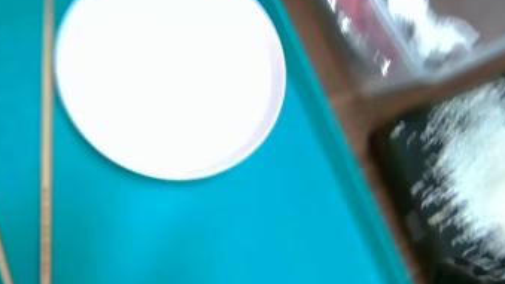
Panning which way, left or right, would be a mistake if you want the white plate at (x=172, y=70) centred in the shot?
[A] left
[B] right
B
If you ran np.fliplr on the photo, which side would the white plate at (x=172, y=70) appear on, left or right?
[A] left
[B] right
B
